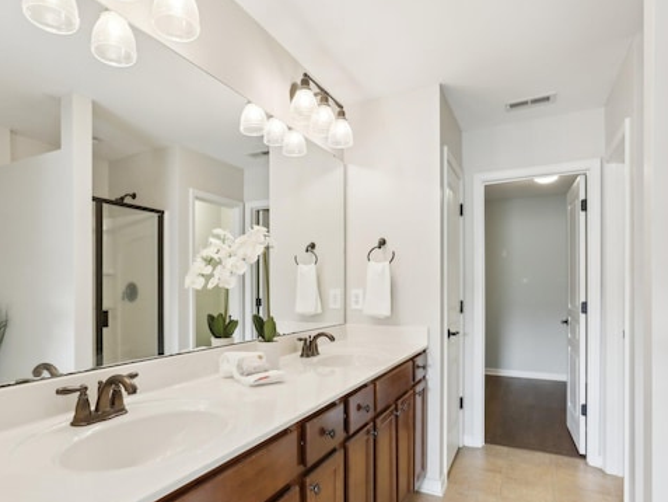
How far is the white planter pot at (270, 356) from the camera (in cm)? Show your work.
Edges: (273, 341), (273, 369)
Physical span ≈ 12.4 cm
Apparent span = 369 - 341 = 28 px
Focal length ≈ 410 px
Distance from the camera = focal length · physical span / apparent span = 410 · 12.4 / 28 = 181.6 cm
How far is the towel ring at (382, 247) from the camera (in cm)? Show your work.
Edges: (367, 254), (395, 254)
Physical span ≈ 18.0 cm
Apparent span = 395 - 367 = 28 px
Distance from the camera = focal length · physical span / apparent span = 410 · 18.0 / 28 = 263.6 cm
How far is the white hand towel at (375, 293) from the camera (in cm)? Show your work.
Edges: (379, 261), (376, 317)
Physical span ≈ 34.1 cm
Apparent span = √((379 - 376)² + (317 - 261)²) = 56 px
Distance from the camera = focal length · physical span / apparent span = 410 · 34.1 / 56 = 249.7 cm
